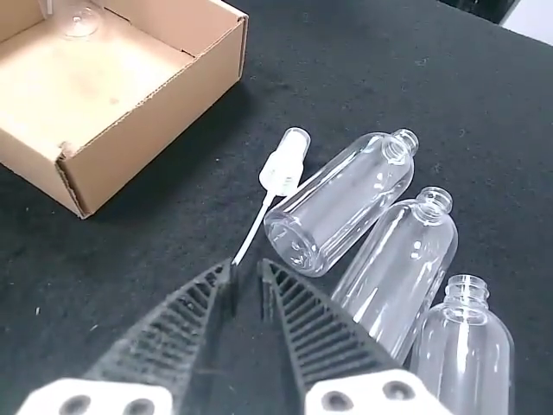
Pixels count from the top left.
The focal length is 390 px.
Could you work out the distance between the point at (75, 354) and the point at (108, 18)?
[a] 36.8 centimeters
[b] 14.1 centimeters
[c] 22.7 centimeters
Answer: c
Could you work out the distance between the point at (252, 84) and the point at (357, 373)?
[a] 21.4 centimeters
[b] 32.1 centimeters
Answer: a
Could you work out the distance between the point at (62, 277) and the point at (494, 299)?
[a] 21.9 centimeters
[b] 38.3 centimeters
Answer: a
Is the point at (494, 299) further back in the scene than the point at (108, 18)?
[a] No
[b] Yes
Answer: a
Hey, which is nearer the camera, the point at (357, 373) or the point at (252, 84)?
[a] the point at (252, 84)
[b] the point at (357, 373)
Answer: b
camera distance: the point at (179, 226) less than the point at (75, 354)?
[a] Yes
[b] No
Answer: b
